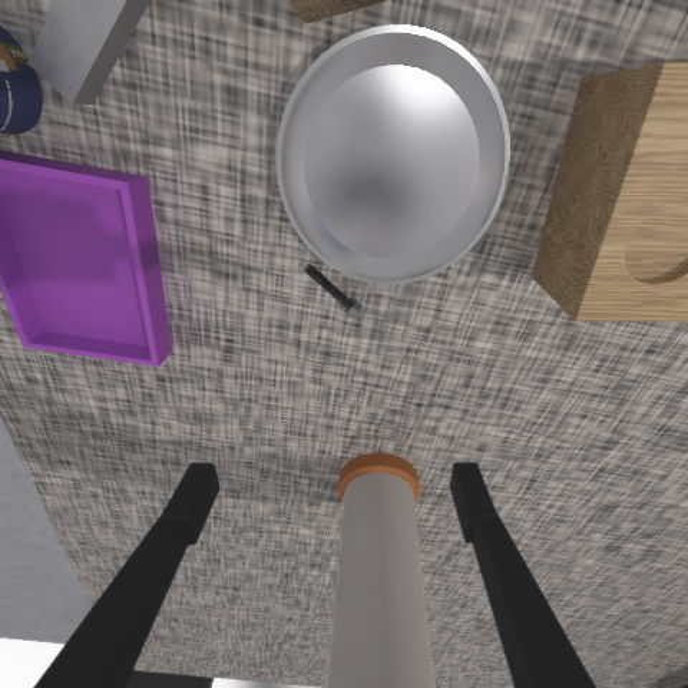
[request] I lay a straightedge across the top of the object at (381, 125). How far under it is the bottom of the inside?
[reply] 11 mm.
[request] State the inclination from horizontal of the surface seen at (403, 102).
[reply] 0 degrees.
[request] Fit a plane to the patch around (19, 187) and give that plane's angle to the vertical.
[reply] 90 degrees.
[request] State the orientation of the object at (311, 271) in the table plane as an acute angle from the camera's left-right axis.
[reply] 43 degrees.
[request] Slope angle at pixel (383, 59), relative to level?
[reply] 33 degrees.
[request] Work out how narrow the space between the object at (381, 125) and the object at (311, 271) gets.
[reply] 12 mm.
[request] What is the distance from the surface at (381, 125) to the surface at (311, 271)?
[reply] 107 mm.
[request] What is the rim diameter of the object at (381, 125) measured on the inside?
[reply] 141 mm.
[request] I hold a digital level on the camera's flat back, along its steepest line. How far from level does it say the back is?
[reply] 33 degrees.
